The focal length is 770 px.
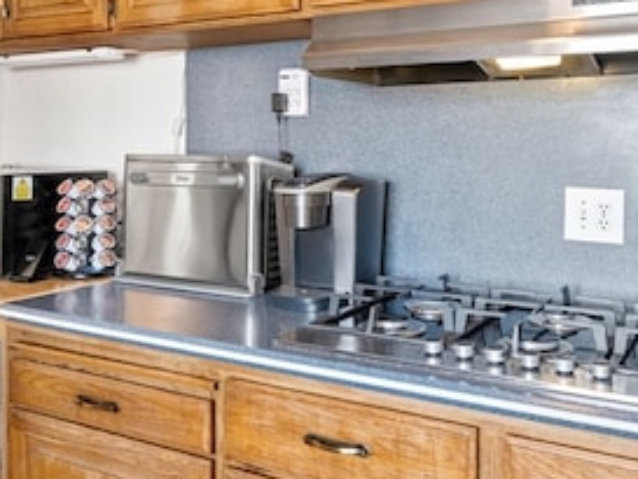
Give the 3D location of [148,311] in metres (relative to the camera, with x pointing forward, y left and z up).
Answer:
(1.82, 0.40, -0.16)

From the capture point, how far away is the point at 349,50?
170 centimetres

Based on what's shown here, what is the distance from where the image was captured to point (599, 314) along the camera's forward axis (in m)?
1.72

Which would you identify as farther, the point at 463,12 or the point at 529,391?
the point at 463,12

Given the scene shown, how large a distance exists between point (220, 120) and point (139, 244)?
1.53ft

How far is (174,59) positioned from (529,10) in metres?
1.26

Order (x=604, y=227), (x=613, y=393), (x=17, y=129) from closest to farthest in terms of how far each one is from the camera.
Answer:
(x=613, y=393), (x=604, y=227), (x=17, y=129)

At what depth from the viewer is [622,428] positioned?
1204 mm

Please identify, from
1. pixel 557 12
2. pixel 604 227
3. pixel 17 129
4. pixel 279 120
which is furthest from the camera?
pixel 17 129

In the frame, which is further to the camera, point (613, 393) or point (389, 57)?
point (389, 57)

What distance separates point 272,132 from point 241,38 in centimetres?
29

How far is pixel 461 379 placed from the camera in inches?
52.2

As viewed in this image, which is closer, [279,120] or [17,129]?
[279,120]

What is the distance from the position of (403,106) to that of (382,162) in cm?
16

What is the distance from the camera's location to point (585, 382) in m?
1.29

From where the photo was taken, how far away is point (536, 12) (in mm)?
1515

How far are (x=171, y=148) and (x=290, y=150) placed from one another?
465 millimetres

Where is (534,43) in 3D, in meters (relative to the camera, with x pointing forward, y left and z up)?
(1.48, -0.42, 0.39)

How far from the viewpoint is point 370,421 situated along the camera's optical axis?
1.42 meters

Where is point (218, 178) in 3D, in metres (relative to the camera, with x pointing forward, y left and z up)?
(2.01, 0.26, 0.17)

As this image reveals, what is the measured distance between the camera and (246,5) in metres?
1.85

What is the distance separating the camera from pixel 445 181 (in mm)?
1996

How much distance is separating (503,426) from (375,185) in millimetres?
858
